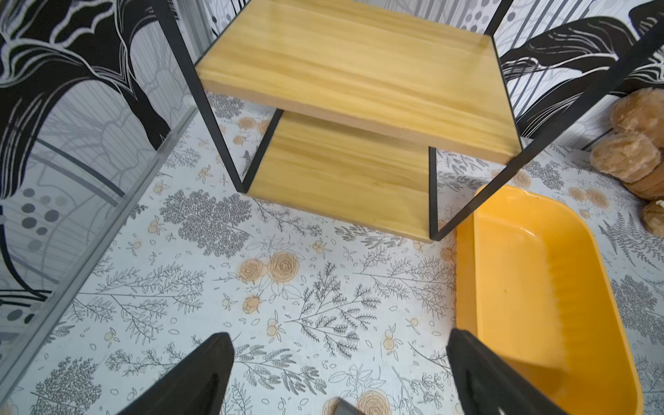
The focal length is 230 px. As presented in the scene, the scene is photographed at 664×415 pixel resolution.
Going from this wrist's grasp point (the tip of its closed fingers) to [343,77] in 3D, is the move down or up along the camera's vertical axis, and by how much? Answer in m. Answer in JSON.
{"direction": "up", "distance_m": 0.164}

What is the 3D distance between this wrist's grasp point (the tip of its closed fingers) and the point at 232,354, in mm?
44

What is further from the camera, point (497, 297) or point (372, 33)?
point (497, 297)

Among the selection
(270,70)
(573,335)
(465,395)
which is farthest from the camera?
(573,335)

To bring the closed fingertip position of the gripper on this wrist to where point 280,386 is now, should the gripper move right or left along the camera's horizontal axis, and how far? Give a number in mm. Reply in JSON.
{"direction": "left", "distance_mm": 58}

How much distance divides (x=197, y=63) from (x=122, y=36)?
24.1cm

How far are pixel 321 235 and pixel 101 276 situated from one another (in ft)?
0.866

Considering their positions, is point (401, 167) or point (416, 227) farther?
point (401, 167)

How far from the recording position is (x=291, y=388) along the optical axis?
245 millimetres

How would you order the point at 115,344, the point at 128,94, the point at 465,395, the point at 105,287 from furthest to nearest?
the point at 128,94, the point at 105,287, the point at 115,344, the point at 465,395

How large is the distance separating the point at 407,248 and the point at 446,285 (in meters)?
0.067

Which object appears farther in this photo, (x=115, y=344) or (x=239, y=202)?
(x=239, y=202)

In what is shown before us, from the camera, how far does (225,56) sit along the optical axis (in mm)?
213

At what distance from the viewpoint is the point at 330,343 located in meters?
0.269

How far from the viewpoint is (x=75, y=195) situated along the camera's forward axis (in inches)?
12.09

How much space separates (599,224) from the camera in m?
0.397

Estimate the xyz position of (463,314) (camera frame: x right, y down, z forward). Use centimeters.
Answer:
(15.2, 11.8, 27.8)

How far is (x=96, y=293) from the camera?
26.5cm

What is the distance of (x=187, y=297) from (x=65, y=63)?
0.954 ft

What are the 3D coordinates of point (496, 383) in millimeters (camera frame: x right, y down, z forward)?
(46, 47, 67)

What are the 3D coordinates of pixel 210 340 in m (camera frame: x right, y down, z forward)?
(-0.045, 0.045, 0.085)

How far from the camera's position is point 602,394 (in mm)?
258

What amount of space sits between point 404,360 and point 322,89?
0.285m

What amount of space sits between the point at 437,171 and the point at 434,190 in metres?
0.050

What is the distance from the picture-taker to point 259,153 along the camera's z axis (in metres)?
0.368

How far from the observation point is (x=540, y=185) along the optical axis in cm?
42.4

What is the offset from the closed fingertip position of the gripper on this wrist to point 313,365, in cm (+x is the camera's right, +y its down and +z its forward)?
(-2.5, 11.1, 16.2)
